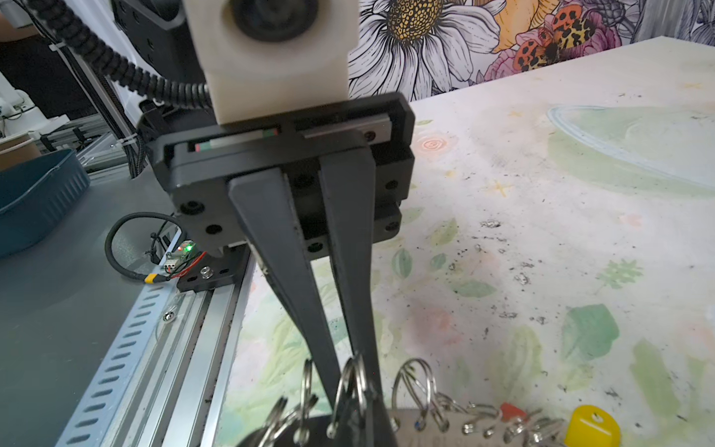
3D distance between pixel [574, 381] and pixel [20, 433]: 41.1 centimetres.
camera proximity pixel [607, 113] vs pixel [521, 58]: Pixel [607, 113].
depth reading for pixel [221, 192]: 12.2 centimetres.
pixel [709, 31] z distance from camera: 55.7 centimetres.
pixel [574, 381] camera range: 20.1 centimetres.
